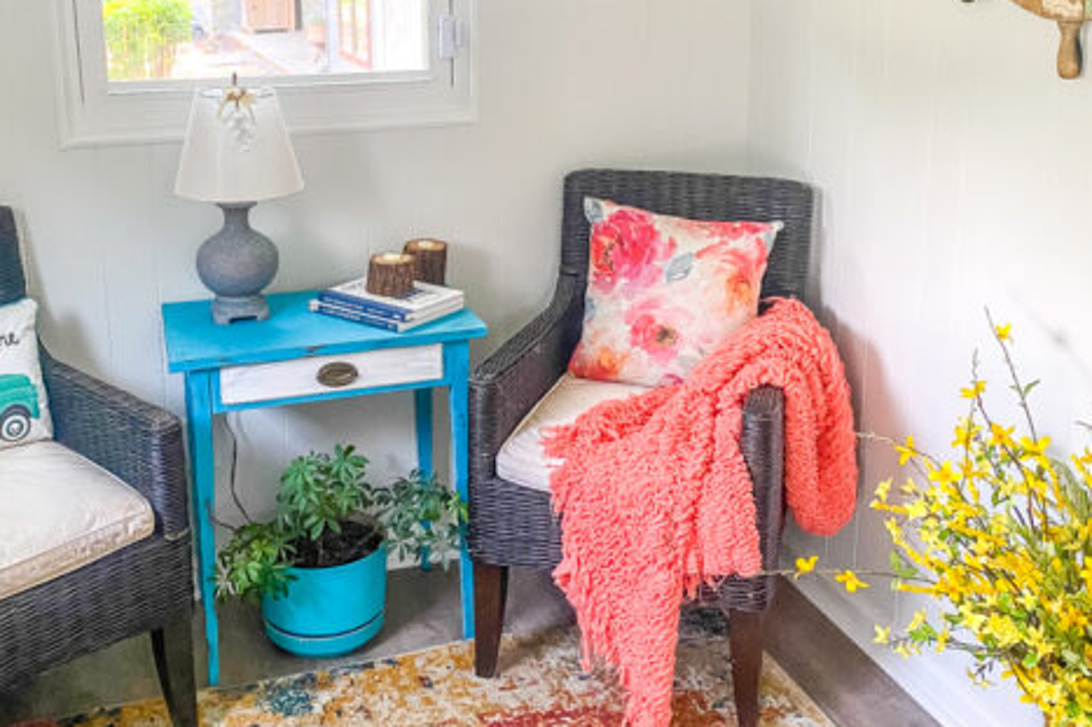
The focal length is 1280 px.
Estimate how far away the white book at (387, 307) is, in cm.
264.1
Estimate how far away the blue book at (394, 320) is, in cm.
261.3
